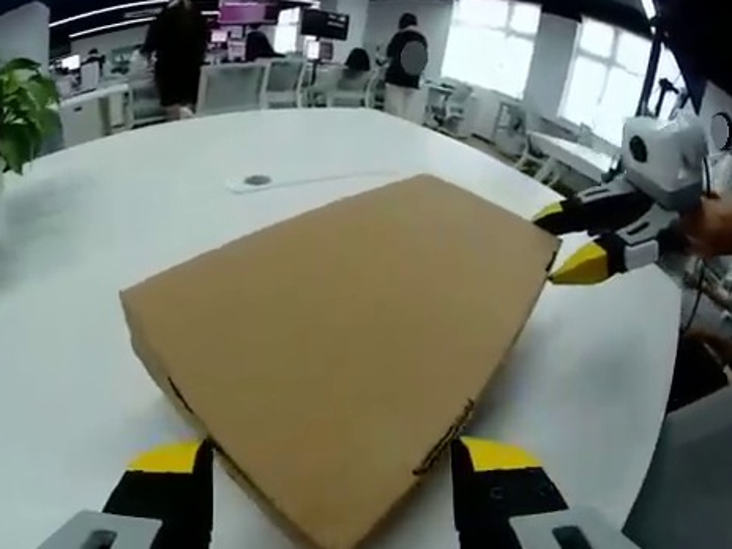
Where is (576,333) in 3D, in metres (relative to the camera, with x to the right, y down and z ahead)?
(0.237, 0.061, 0.315)

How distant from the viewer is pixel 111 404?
6.63 inches

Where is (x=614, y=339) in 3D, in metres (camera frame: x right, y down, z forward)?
(0.307, 0.072, 0.319)

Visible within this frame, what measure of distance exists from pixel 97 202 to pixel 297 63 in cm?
240.2

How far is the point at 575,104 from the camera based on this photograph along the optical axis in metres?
3.658

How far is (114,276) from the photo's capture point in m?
0.267

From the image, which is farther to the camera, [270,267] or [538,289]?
[538,289]

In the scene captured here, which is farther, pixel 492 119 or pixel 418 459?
pixel 492 119

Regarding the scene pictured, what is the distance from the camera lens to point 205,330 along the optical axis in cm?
12.0

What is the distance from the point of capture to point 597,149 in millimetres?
3533

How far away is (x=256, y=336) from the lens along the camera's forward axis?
4.84 inches

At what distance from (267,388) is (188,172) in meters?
0.504

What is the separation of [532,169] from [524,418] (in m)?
2.426

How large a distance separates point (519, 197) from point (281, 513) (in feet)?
2.251

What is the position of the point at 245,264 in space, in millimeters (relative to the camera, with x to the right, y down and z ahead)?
(-58, -5, 153)

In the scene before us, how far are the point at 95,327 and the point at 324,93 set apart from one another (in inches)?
130.32

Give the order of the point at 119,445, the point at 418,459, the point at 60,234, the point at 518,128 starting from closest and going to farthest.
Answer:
the point at 418,459
the point at 119,445
the point at 60,234
the point at 518,128

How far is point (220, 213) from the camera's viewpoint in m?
0.387

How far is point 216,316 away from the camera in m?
0.126

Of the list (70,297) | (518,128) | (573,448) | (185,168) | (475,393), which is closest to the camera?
(475,393)

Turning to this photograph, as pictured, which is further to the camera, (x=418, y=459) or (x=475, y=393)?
(x=475, y=393)

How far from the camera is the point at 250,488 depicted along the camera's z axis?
9.1cm

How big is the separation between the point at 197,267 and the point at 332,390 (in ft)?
0.289
